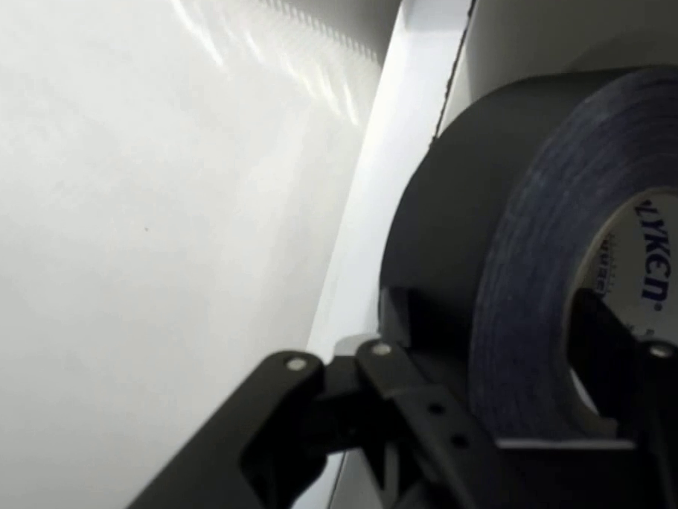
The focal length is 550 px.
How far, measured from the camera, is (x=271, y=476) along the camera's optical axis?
0.099m

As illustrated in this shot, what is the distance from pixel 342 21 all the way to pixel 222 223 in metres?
0.093

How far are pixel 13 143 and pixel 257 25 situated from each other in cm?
8.9

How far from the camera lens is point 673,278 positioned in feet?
0.658

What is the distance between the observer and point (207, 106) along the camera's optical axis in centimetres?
20.0

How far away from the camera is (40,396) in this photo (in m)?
0.194

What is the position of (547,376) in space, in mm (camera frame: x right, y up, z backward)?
(60, -35, -153)

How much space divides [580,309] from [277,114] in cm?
13.2

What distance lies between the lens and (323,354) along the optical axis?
0.766 feet

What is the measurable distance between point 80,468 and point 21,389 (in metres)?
0.039

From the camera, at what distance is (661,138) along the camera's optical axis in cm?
15.7

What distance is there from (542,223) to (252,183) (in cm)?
11.6

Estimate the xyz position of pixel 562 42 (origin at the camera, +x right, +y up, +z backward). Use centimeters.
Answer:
(9.2, 8.7, -21.9)

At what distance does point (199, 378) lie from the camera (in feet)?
0.737

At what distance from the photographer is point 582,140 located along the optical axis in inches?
5.60

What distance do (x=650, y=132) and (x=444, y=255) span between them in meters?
0.071

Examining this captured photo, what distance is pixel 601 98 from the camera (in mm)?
142

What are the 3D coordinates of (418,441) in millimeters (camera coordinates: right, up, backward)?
(13, -30, -86)

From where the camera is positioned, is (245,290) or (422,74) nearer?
(422,74)

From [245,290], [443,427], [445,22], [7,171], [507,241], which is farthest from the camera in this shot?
[245,290]

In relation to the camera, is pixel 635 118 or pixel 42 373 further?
pixel 42 373

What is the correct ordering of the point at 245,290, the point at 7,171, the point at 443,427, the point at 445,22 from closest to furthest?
the point at 443,427 → the point at 7,171 → the point at 445,22 → the point at 245,290

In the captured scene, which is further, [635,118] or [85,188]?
[85,188]
